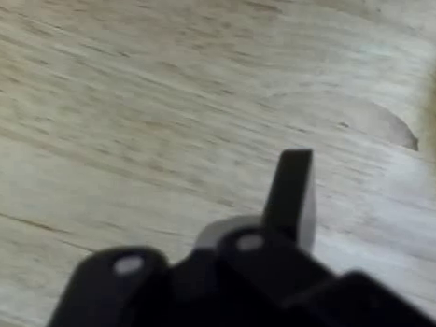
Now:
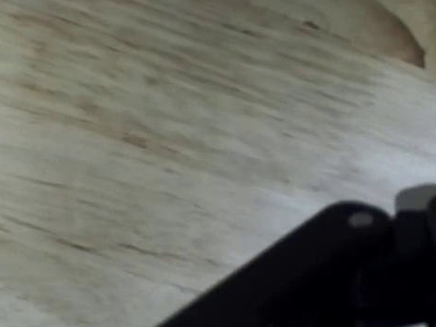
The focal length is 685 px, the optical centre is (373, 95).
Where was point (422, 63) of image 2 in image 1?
[416, 148]
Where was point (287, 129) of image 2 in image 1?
[327, 193]
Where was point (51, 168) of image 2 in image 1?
[168, 222]
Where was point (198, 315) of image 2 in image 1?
on the gripper
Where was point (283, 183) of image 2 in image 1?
[324, 229]
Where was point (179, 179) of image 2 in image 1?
hidden
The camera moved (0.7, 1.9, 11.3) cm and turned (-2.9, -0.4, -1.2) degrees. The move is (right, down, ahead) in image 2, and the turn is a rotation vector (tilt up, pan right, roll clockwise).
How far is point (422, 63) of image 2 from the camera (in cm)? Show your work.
Match in image 1: (416, 148)
Lens distortion: small
Corrected for the turn = (416, 148) rotated by (2.9, 0.4, 1.2) degrees = (420, 114)
Shift in y = 114 − 63 = 51 px
Pixels from centre = 114 − 95 = 19 px
Depth = (focal length × move down − pixels from centre × move ahead) ÷ shift = (685 × 1.9 − 19 × 11.3) ÷ 51 = (1301.5 − 214.7) ÷ 51 = 1086.8 ÷ 51 = 21.3 cm
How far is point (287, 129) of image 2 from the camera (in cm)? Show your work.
Match in image 1: (327, 193)
Lens distortion: small
Corrected for the turn = (327, 193) rotated by (2.9, 0.4, 1.2) degrees = (330, 157)
Shift in x = 330 − 287 = 43 px
Pixels from centre = 330 − 373 = -43 px
Depth = (focal length × move right − pixels from centre × move ahead) ÷ shift = (685 × 0.7 − (-43) × 11.3) ÷ 43 = (479.5 − (-485.9)) ÷ 43 = 965.4 ÷ 43 = 22.5 cm
